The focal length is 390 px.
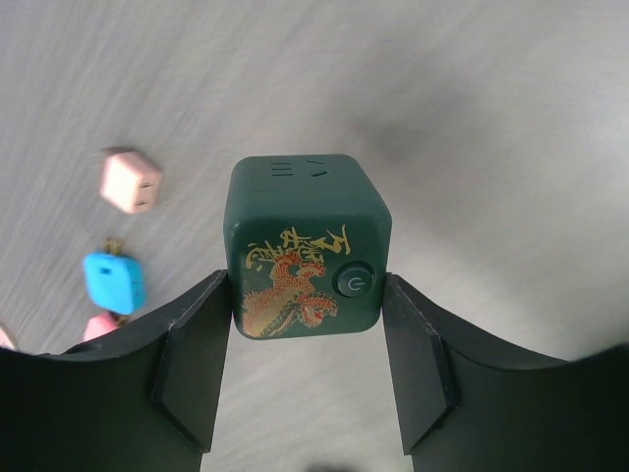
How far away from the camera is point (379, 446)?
29.4 centimetres

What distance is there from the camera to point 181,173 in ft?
1.020

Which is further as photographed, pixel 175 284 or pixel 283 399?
pixel 175 284

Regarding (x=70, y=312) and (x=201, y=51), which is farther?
(x=70, y=312)

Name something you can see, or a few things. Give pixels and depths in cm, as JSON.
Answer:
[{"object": "plug", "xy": [308, 246], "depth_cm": 12.2}]

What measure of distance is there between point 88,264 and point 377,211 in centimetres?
35.5

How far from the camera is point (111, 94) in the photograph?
32.4 centimetres

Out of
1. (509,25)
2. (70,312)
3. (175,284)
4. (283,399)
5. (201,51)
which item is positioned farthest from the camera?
(70,312)

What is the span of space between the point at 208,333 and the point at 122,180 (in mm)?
249

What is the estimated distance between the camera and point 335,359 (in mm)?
291

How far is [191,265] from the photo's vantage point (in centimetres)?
33.4

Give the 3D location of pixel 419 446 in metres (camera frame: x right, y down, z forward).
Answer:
(0.025, 0.051, 0.091)

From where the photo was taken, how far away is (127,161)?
1.013 feet

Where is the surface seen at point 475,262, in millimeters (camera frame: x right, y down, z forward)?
(94, 16, 226)

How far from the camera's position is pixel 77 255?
0.410 meters

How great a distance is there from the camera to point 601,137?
0.601ft

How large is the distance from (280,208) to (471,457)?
80 mm

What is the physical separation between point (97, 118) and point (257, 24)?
183 millimetres
